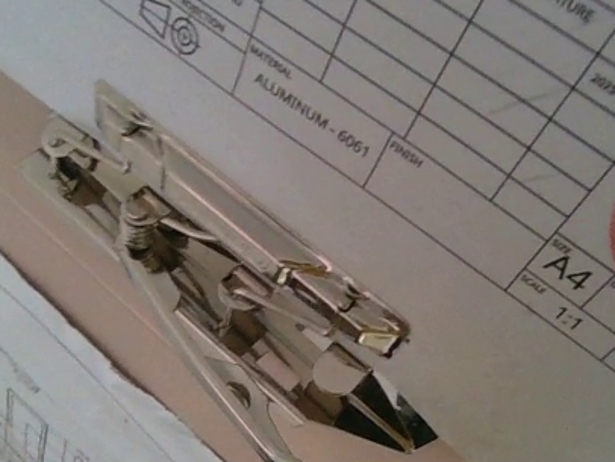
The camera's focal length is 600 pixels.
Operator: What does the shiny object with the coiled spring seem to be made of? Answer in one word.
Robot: Metal
Operator: I want to know how far the surface at (344, 112) is from the surface at (329, 6).
Robot: Around 13 mm.
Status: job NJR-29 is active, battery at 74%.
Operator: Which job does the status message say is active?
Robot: The active job is NJR-29.
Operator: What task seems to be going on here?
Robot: Handling a clip on paper drawings
Operator: What is the distance between the camera and the spring clip at (229, 282)?
Robot: Around 113 mm.
Operator: The surface at (179, 276) vs the surface at (244, 21): is the first one nearer the camera? Write 1 for yes and 0 for no.
Robot: 0
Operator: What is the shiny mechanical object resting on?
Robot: Papers with printed technical drawings
